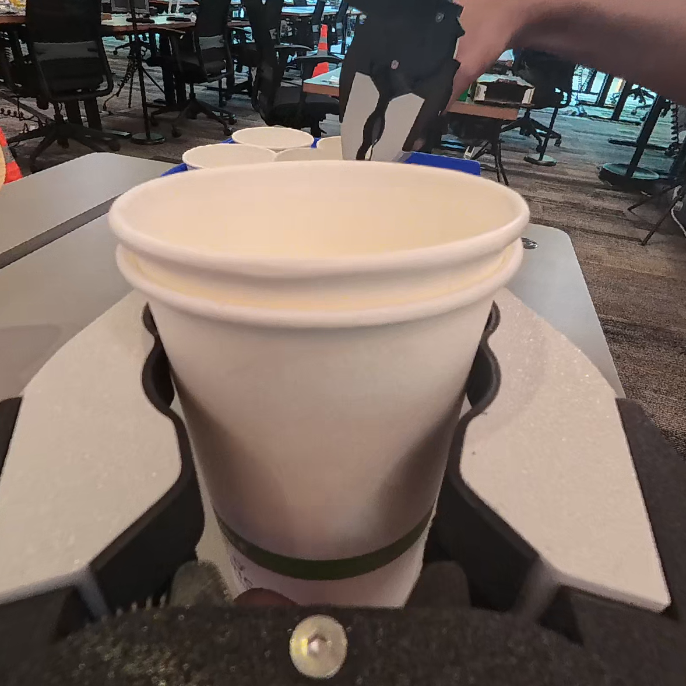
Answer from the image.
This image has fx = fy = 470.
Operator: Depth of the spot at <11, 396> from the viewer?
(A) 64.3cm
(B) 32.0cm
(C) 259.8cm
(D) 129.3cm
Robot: (B)
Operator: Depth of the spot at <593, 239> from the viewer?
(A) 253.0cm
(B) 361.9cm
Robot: (A)
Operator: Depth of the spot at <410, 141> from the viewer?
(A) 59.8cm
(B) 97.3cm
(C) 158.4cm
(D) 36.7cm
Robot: (D)
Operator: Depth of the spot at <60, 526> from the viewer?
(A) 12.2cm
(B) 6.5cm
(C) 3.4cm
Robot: (B)
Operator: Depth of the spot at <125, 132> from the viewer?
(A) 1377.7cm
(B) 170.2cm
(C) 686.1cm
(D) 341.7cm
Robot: (D)
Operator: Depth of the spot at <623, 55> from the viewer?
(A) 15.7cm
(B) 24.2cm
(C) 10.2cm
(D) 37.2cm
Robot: (D)
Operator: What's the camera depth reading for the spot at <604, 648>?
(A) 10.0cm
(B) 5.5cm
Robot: (B)
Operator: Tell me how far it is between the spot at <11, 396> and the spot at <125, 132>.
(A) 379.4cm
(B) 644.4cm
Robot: (A)
